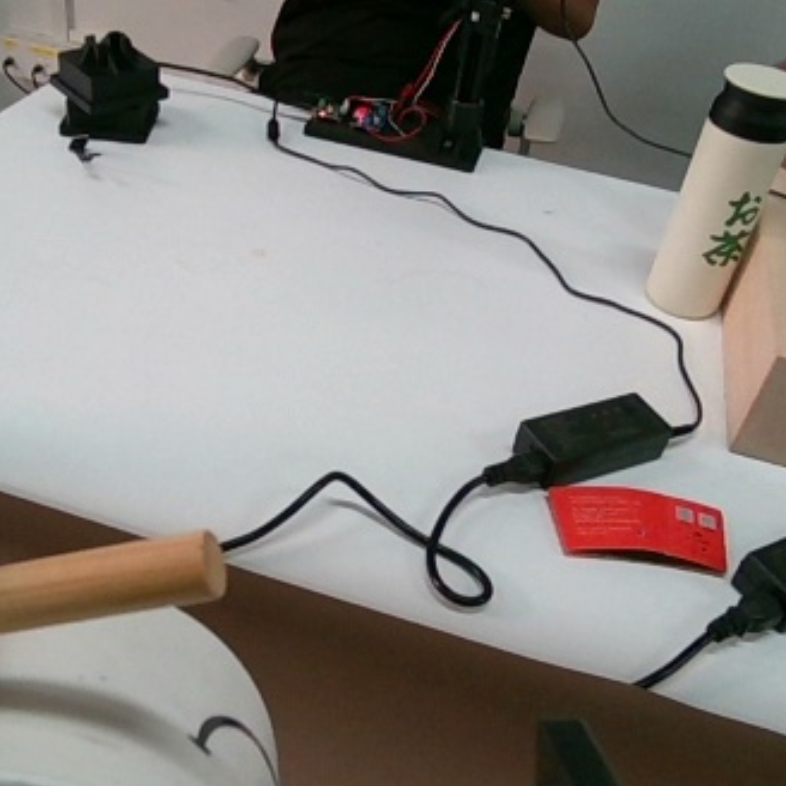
Am I, at my fingertips, closer than 71 mm to the white cup located at (113, 736)?

yes

